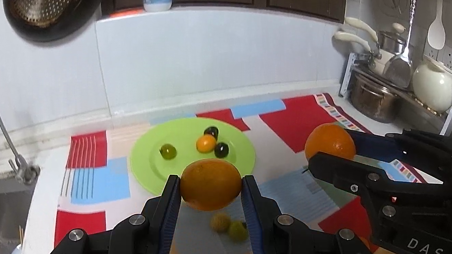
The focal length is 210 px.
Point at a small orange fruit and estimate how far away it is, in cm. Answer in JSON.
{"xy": [206, 143], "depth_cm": 36.9}
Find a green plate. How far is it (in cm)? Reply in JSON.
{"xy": [151, 170], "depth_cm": 33.1}
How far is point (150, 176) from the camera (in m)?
0.316
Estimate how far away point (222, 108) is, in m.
0.494
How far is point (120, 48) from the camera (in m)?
0.356
